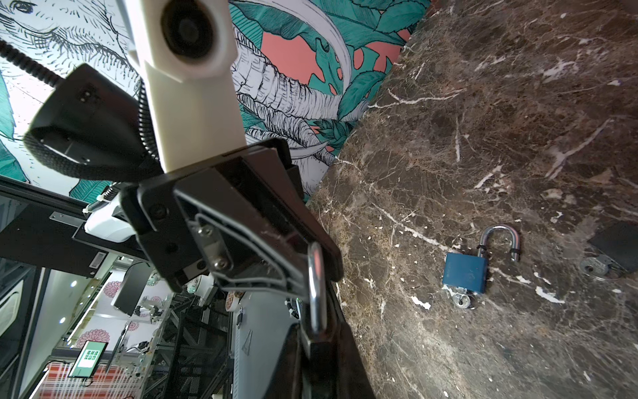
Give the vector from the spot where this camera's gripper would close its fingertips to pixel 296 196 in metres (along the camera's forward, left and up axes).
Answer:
(0.012, 0.008, 0.055)

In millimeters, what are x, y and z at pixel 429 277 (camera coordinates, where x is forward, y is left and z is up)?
(322, -163, -95)

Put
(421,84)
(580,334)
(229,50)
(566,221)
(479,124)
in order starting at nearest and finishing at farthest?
(229,50)
(580,334)
(566,221)
(479,124)
(421,84)

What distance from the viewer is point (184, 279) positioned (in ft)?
0.45

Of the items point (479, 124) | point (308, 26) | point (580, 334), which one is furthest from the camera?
point (308, 26)

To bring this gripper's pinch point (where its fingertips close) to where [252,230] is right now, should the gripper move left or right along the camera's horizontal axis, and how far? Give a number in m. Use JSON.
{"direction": "left", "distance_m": 0.025}

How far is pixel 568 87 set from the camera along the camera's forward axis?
268 mm

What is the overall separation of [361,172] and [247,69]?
38.5cm

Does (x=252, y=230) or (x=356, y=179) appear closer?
(x=252, y=230)

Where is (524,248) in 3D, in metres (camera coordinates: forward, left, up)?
(0.247, -0.231, -0.043)

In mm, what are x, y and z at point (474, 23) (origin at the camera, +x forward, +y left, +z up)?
(424, -300, 327)

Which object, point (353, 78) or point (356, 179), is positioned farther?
point (353, 78)

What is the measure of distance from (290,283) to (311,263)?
0.050 ft

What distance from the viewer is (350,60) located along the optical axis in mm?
631

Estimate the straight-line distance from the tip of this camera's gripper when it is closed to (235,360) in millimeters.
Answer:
819

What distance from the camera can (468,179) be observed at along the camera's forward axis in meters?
0.33

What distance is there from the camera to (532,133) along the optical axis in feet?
0.92

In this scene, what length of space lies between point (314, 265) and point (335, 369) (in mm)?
29

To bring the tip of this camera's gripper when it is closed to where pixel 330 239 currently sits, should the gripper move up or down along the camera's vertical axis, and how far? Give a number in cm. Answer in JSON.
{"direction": "up", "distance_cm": 3.8}

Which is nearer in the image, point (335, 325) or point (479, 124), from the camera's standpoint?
point (335, 325)

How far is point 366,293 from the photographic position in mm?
403

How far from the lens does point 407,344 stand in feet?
1.03

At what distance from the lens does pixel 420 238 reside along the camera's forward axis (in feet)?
1.17

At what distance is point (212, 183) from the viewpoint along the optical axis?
107mm

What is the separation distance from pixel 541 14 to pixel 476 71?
91 mm

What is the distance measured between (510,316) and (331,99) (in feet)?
2.01

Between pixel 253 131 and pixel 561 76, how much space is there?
2.023 ft
